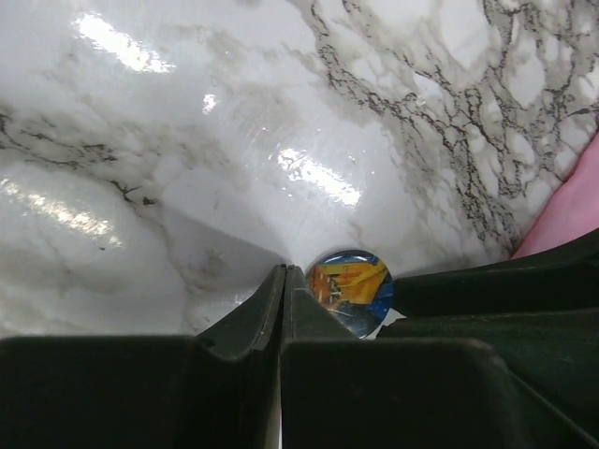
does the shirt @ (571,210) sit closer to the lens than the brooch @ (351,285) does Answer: No.
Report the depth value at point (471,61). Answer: 15.5 cm.
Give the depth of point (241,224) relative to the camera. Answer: 14.1 cm.
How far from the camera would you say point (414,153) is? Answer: 15.9 cm.
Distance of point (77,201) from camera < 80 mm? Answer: No.
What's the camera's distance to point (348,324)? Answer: 16.4 cm.
